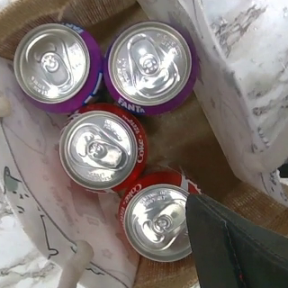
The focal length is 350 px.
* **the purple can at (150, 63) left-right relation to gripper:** right
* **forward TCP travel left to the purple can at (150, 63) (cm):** 11
